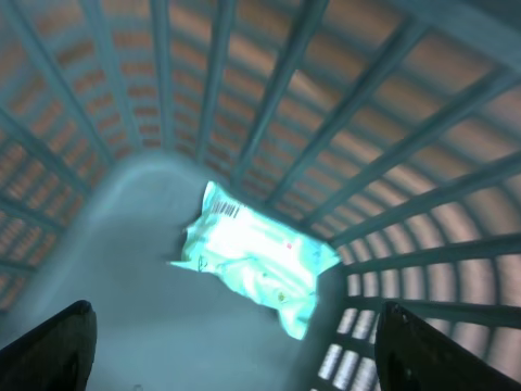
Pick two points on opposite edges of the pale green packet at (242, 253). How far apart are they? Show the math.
Real size: about 11.1 cm
Edge pixels: (191, 225), (316, 293)
Apparent size = sqrt((316 - 191)^2 + (293 - 225)^2) = 142 px
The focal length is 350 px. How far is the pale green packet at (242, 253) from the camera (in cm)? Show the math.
Distance from the camera = focal length * real size / apparent size = 350 * 11.1 / 142 = 27.4 cm
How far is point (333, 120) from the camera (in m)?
0.179
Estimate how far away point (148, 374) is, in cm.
27.8
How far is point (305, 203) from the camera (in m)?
0.276
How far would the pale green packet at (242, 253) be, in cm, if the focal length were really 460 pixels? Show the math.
Distance from the camera = focal length * real size / apparent size = 460 * 11.1 / 142 = 36.0 cm
